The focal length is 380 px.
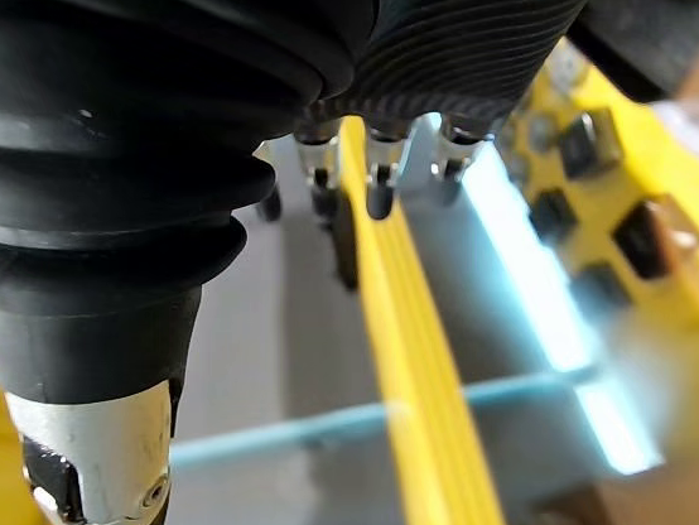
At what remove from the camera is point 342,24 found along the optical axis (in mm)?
64

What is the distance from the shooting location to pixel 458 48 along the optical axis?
0.086 meters

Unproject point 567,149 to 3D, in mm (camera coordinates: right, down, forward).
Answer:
(423, -220, 769)

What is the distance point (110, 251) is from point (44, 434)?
0.144 ft

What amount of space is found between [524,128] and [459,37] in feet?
3.352

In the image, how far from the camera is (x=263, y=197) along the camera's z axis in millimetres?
80

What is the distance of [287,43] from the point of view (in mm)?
59

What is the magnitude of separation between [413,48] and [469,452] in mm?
409

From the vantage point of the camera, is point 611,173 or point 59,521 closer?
point 59,521

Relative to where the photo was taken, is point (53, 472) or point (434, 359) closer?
point (53, 472)

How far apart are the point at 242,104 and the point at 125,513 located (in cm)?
9.2

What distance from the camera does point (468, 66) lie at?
0.092 metres

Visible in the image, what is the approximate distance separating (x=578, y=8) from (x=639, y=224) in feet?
2.401

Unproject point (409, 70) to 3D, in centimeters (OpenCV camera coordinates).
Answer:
(1.4, -4.6, 9.2)

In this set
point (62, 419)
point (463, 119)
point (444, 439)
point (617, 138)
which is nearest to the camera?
point (62, 419)

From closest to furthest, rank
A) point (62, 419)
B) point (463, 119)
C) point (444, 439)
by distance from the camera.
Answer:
point (62, 419), point (463, 119), point (444, 439)

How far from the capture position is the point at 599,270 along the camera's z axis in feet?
2.640

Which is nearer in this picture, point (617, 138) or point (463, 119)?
point (463, 119)

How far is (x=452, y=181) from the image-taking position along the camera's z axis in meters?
0.173

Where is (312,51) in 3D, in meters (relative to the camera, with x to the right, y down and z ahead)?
(-0.006, -0.035, 0.064)

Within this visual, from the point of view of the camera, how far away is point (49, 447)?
7.4 cm

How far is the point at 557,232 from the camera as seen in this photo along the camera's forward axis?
908mm

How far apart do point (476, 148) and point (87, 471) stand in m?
0.162
